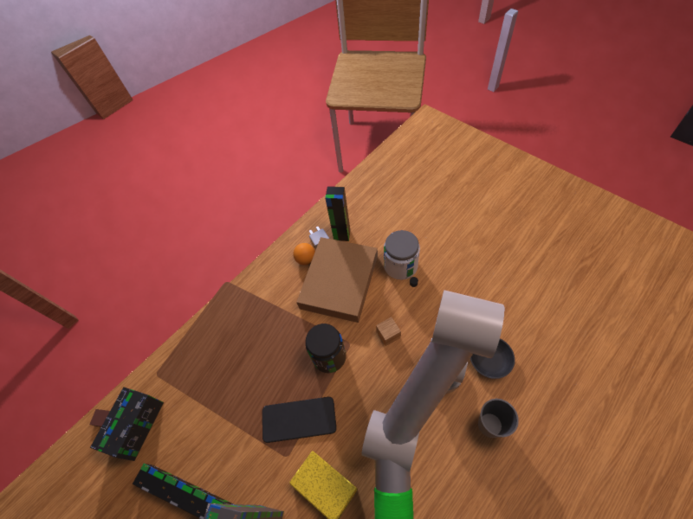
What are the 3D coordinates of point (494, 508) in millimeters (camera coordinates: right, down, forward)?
(283, 477, 804)

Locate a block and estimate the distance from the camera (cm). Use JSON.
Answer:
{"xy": [99, 417], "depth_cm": 94.0}

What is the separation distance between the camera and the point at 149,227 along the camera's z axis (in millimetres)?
2251

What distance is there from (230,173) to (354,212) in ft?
4.697

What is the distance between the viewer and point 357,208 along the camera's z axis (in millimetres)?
1200

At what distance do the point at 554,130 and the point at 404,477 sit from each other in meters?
2.282

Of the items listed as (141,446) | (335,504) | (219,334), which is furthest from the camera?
(219,334)

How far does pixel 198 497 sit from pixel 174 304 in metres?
1.310

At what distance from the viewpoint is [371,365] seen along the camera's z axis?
966 mm

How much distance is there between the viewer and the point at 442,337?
539 mm

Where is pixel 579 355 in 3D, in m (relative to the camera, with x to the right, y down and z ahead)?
(0.519, 0.214, 0.937)

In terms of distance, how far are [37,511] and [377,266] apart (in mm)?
907

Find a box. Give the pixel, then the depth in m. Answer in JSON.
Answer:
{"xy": [127, 425], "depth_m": 0.871}

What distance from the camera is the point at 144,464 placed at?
0.861 metres

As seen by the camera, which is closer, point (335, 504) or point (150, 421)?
point (335, 504)

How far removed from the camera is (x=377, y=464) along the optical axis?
25.89 inches

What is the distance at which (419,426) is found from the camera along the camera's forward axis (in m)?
0.622

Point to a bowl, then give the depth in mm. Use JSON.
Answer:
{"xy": [496, 363], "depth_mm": 939}

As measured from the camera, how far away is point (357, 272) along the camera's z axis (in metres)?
1.045

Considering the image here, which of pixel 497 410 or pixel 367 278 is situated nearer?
pixel 497 410
